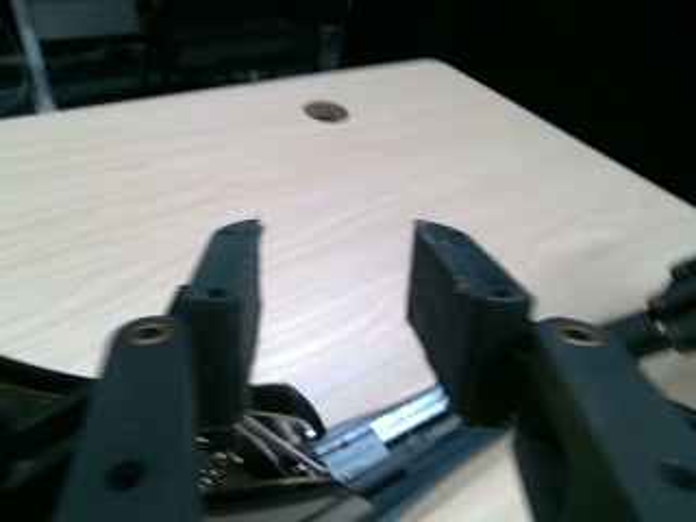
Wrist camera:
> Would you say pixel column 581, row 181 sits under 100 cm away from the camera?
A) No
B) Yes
B) Yes
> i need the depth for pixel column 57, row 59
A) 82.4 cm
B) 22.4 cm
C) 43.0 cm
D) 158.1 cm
D) 158.1 cm
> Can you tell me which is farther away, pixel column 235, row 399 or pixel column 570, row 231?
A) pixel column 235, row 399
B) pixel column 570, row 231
B) pixel column 570, row 231
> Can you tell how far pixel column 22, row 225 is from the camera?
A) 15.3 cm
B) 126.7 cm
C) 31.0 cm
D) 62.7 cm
C) 31.0 cm
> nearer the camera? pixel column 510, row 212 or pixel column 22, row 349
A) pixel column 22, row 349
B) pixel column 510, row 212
A) pixel column 22, row 349
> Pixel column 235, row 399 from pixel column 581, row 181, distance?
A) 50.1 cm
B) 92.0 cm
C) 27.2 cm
A) 50.1 cm
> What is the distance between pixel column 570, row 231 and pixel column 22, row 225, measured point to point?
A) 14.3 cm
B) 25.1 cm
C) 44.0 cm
C) 44.0 cm
